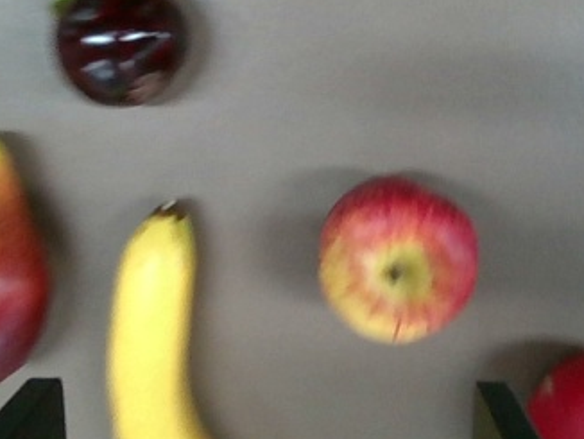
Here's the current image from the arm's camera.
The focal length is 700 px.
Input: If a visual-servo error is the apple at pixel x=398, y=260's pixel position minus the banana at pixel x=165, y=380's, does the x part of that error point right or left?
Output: right
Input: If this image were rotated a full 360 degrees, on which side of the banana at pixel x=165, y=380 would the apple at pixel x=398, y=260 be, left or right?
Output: right
